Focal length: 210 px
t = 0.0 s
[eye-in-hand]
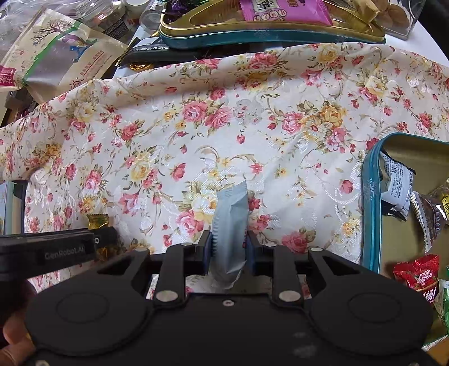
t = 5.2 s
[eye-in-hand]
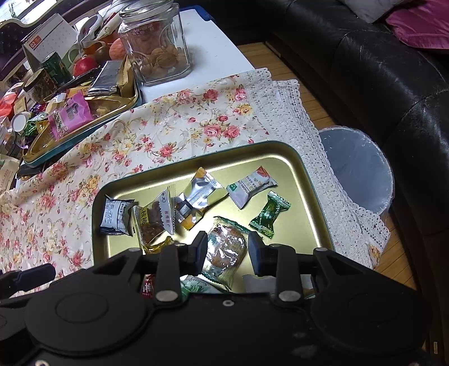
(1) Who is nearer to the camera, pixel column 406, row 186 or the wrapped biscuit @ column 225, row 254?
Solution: the wrapped biscuit @ column 225, row 254
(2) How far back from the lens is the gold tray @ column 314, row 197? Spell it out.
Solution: twenty-five centimetres
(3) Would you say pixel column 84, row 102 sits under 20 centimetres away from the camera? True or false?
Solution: false
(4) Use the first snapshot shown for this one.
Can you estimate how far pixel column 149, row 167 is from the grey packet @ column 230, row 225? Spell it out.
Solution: twelve centimetres
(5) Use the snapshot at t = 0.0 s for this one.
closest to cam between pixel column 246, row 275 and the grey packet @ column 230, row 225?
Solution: the grey packet @ column 230, row 225
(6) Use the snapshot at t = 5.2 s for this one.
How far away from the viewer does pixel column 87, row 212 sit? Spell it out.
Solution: twenty-nine centimetres
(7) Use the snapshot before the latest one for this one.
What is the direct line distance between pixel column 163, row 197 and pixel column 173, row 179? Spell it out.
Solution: two centimetres
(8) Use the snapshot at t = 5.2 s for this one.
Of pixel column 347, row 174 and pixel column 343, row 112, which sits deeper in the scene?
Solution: pixel column 343, row 112
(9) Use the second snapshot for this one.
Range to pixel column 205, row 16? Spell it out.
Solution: fifty-five centimetres
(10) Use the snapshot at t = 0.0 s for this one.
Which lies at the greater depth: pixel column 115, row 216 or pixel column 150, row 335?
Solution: pixel column 115, row 216
